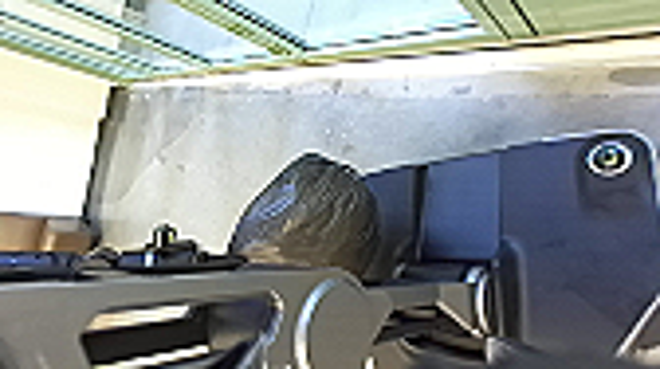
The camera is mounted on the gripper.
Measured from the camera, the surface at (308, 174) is 63 cm away.
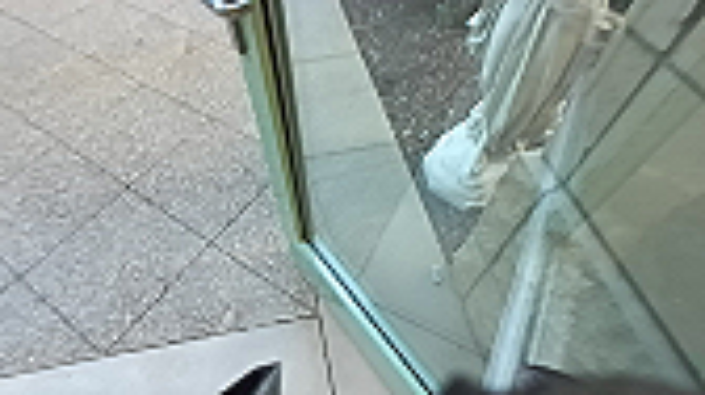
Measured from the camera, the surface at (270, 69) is 66 cm away.
